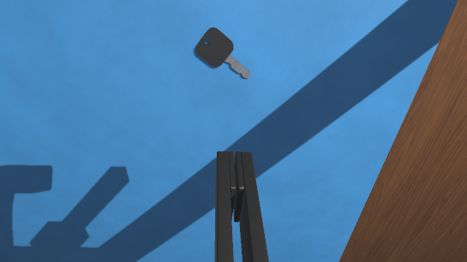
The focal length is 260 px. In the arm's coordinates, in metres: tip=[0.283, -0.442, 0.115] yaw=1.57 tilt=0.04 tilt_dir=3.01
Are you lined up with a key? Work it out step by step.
Key: at (218, 50)
Going straight down, the gripper lands at: (224, 66)
Gap right in the picture ≈ -0.005 m
Gap up in the picture ≈ 0.014 m
Picture right, in the arm's axes = (cos(yaw), sin(yaw)) = (cos(1.57), sin(1.57)) = (0.001, 1.000)
Picture up, in the arm's axes = (-sin(yaw), cos(yaw)) = (-1.000, 0.001)
Move = gap right × picture right + gap up × picture up = -0.005 × (0.001, 1.000) + 0.014 × (-1.000, 0.001) = (-0.014, -0.005) m
Goal = tip + move = (0.283, -0.442) + (-0.014, -0.005) = (0.269, -0.447) m
Distance to move = √((-0.014)² + (-0.005)²) = 0.015 m
Lined up (within 0.02 m)? 0.015 < 0.02, so yes
